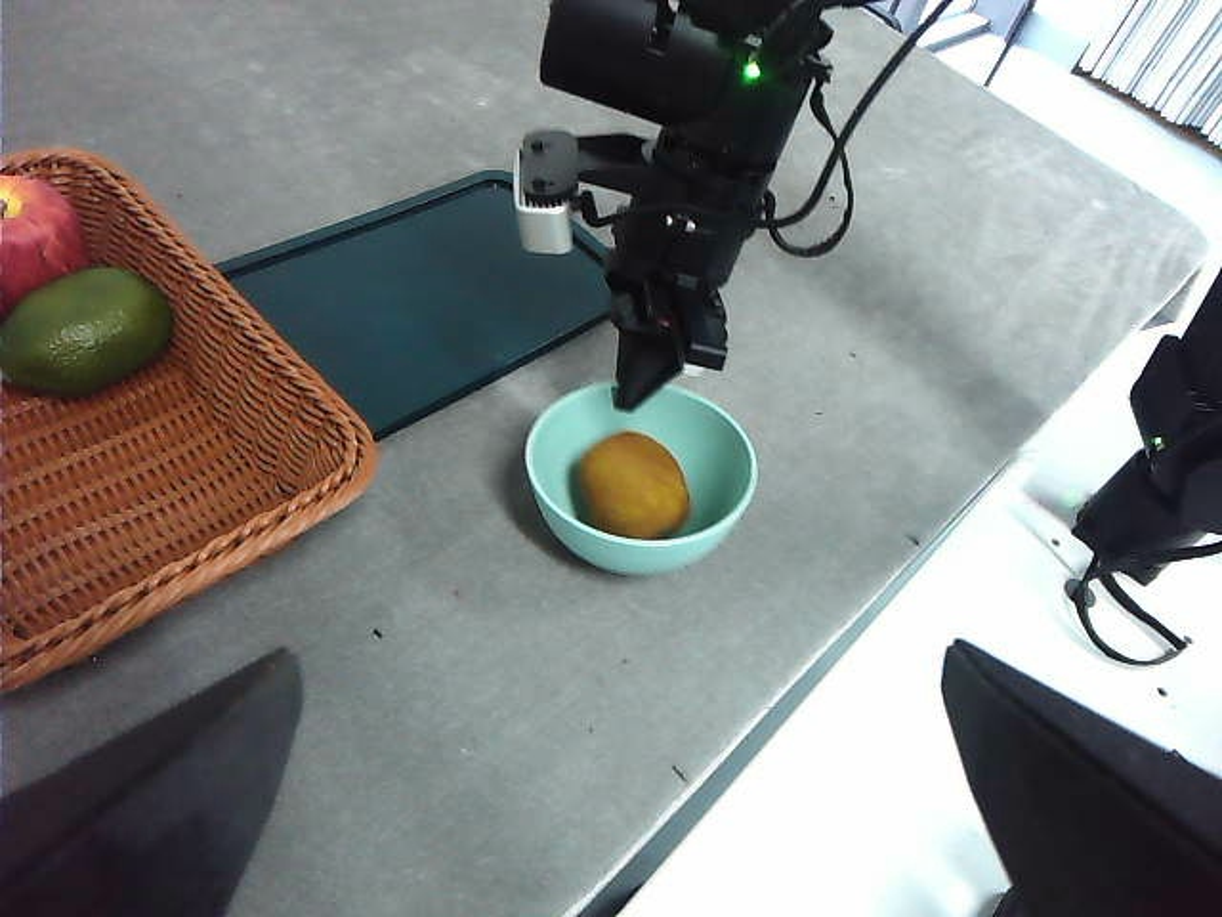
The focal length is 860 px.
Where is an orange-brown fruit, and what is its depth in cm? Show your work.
Location: (632, 484)
Opposite edges: (580, 497), (683, 477)
Size in the image = sqrt((683 - 580)**2 + (497 - 477)**2) = 105 px
Actual size ~ 5.7 cm
Depth = focal length * actual size / size in the image = 860 * 5.7 / 105 = 46.7 cm
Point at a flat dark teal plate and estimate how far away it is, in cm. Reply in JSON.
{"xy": [413, 297], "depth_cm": 56.3}
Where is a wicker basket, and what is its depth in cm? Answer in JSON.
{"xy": [134, 476], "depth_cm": 43.0}
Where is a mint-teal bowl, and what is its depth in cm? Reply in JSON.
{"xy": [547, 476], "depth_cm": 46.2}
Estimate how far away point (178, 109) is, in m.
0.636
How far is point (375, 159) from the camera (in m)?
0.650
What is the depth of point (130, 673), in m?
0.381
